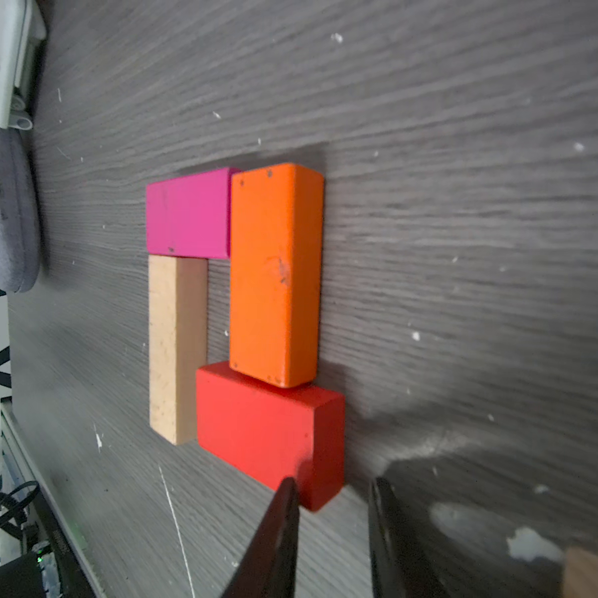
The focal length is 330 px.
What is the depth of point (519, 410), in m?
0.073
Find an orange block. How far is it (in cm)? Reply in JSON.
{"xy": [275, 194], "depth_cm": 9.6}
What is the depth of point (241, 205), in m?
0.105
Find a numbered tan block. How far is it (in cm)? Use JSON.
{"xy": [175, 275], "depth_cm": 13.4}
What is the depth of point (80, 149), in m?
0.234
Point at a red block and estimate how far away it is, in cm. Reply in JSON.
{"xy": [268, 428], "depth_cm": 10.4}
